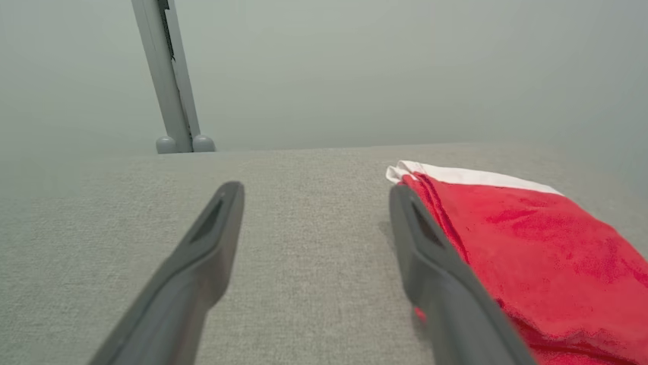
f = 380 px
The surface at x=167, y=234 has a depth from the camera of 0.274 metres.
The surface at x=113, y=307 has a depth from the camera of 0.221 metres.
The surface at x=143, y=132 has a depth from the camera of 0.681 metres.
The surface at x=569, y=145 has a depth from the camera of 0.710 metres.
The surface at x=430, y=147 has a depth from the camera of 0.417 metres.
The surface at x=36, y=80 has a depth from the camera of 0.618 metres.
